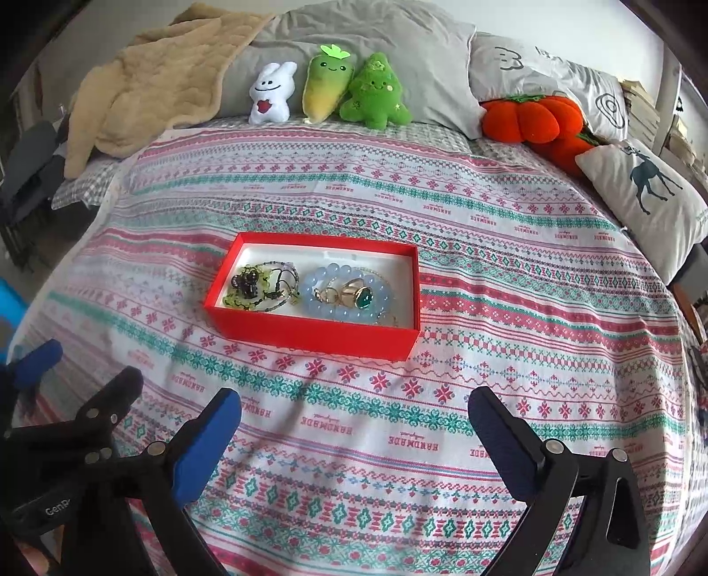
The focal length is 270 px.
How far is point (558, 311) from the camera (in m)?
0.270
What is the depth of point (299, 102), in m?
0.515
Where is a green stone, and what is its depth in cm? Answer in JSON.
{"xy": [365, 297], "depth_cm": 22.5}
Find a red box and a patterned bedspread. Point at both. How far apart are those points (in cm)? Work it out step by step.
Red box: at (328, 336), depth ≈ 21.8 cm
Patterned bedspread: at (352, 465), depth ≈ 18.4 cm
Offset across the image ≈ 9.8 cm
Depth offset = 21.8 - 18.4 = 3.4 cm
Distance = sqrt(offset across the image^2 + depth offset^2) = sqrt(9.8^2 + 3.4^2) = 10.4 cm
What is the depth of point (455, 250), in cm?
31.7
